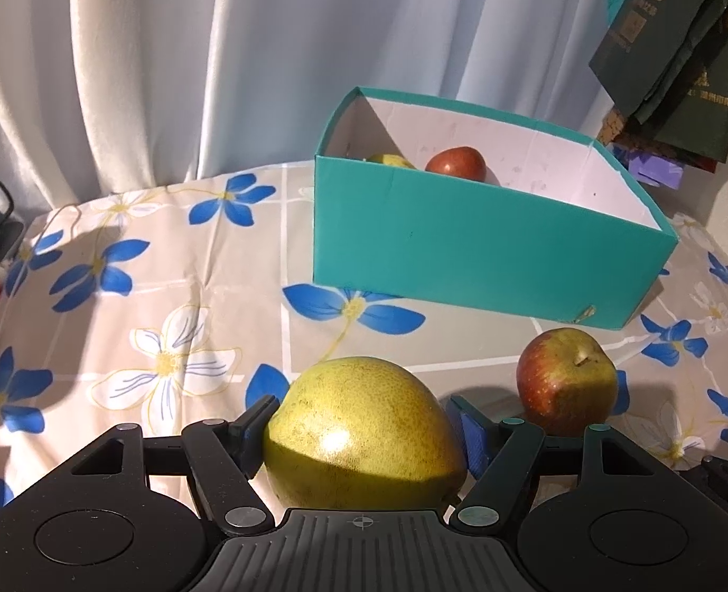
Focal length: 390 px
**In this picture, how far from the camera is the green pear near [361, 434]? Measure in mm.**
Around 100 millimetres.

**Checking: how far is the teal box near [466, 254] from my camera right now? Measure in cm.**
The teal box near [466, 254] sits about 27.1 centimetres away.

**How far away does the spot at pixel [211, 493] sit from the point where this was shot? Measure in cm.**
Approximately 6.5 centimetres.

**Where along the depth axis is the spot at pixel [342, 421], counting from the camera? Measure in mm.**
102 millimetres or so.

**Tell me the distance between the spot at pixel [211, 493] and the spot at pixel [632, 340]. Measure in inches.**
The distance is about 14.1 inches.

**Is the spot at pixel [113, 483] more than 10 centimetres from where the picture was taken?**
no

